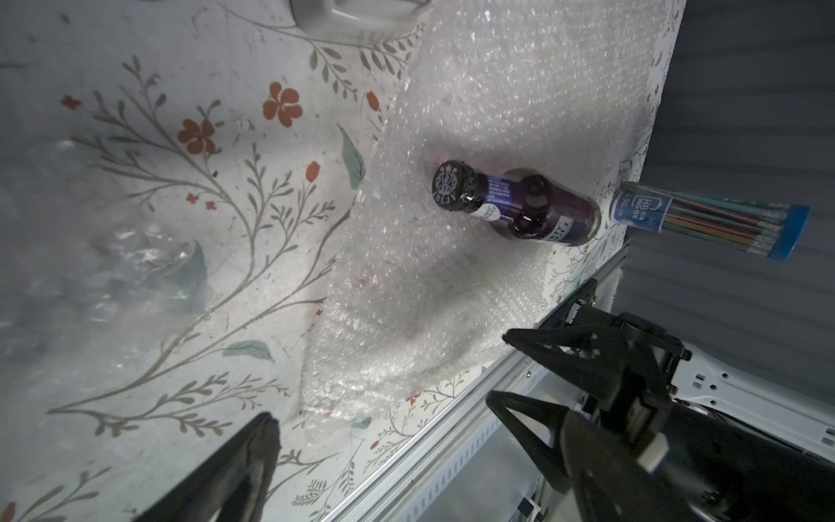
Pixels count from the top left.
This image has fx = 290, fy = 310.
The horizontal and vertical correction to target the bottle at pixel (532, 209) is 3 in to the right and 1 in up.
The horizontal and vertical correction to target the bubble wrap at pixel (526, 88) is 4 in to the right and 4 in up.
The scene depth at the bottle at pixel (532, 209) is 8 in.
The forward distance from the fingertips along the gripper's axis to the bubble wrap at pixel (526, 88) is 8 in.
